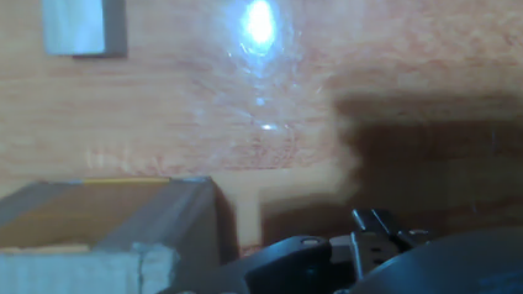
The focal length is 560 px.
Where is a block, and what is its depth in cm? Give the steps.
Position in the image: (85, 20)
Edges: (43, 21), (126, 21)
Span in the image = 126 − 43 = 83 px
Physical span ≈ 3.9 cm
Depth = focal length × physical span ÷ span in the image = 560 × 3.9 ÷ 83 = 26.3 cm
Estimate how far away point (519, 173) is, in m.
0.285
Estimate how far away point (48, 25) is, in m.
0.259
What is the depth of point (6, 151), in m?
0.294
